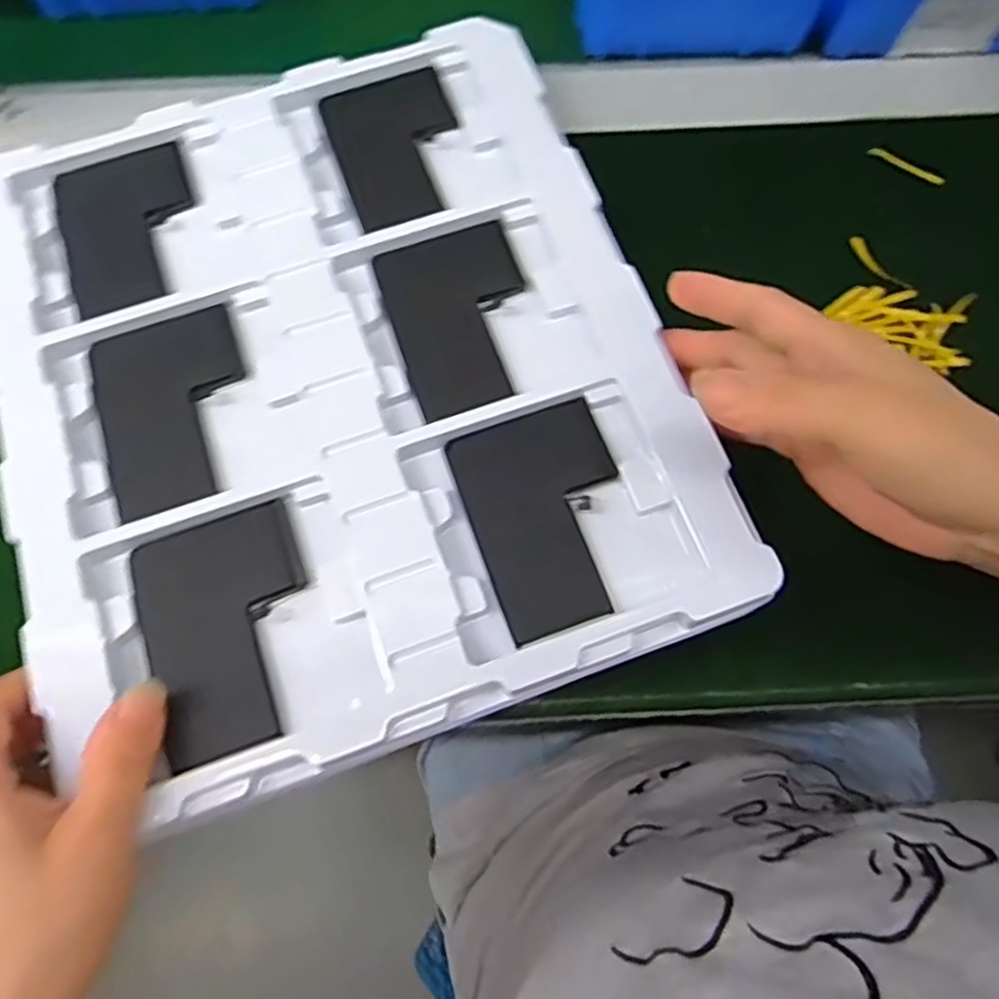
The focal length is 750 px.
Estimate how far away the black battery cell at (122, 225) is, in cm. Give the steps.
Edges: (108, 159), (149, 301)
True size ≈ 7.1 cm
Size in pixels = √((149 - 108)² + (301 - 159)²) = 148 px
Distance from the camera = focal length · true size / size in pixels = 750 · 7.1 / 148 = 36.0 cm
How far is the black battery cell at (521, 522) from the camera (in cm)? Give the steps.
Edges: (515, 417), (589, 620)
True size ≈ 8.8 cm
Size in pixels = √((589 - 515)² + (620 - 417)²) = 216 px
Distance from the camera = focal length · true size / size in pixels = 750 · 8.8 / 216 = 30.6 cm
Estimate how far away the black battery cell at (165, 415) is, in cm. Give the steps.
Edges: (148, 325), (199, 499)
True size ≈ 7.9 cm
Size in pixels = √((199 - 148)² + (499 - 325)²) = 181 px
Distance from the camera = focal length · true size / size in pixels = 750 · 7.9 / 181 = 32.7 cm
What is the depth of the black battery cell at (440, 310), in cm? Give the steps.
Edges: (435, 237), (491, 403)
True size ≈ 7.9 cm
Size in pixels = √((491 - 435)² + (403 - 237)²) = 175 px
Distance from the camera = focal length · true size / size in pixels = 750 · 7.9 / 175 = 33.9 cm
